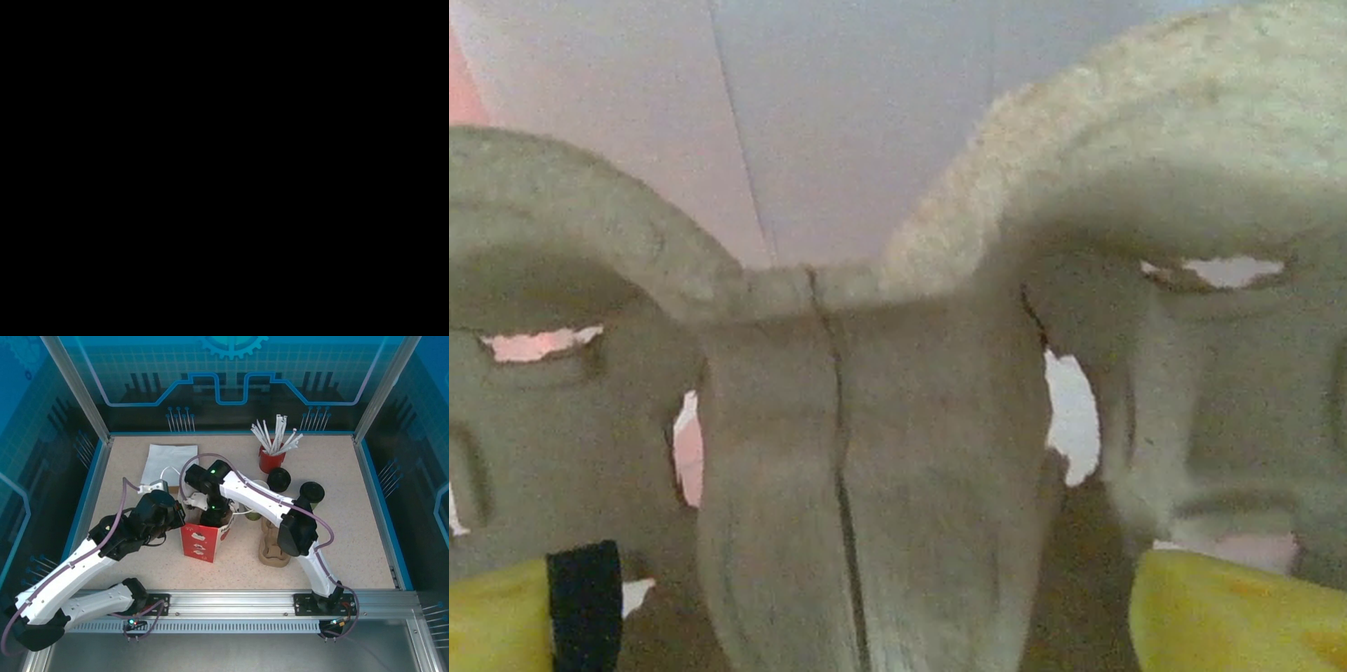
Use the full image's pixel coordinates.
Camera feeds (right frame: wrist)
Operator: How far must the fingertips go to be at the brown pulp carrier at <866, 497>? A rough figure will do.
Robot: 3 cm
